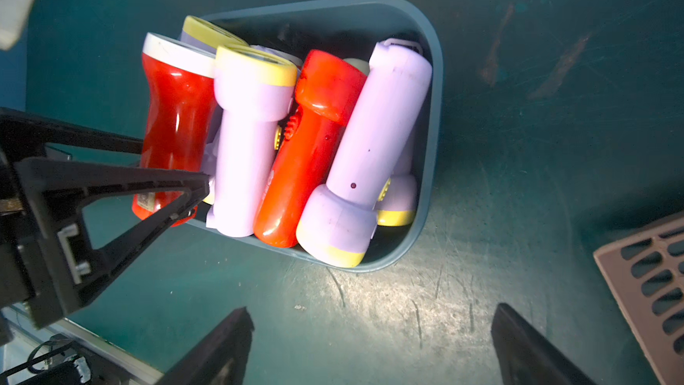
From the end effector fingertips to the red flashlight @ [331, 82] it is 5 inches.
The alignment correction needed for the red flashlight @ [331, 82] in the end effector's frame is 1 inch to the left and 3 inches up.
